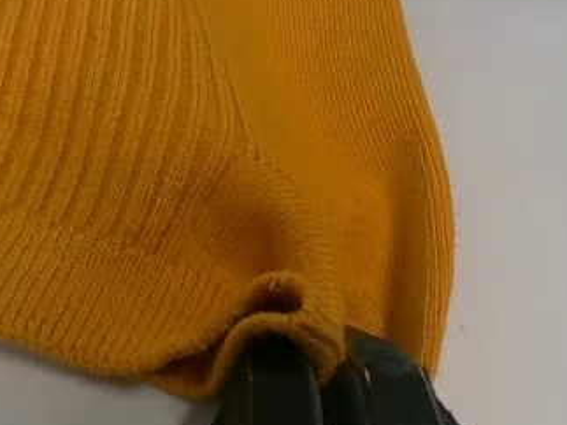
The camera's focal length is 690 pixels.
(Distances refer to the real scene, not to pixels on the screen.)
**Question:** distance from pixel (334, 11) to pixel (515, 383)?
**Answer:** 79mm

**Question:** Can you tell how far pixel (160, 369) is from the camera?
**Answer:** 91mm

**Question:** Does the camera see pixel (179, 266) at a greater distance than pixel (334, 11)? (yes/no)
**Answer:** no

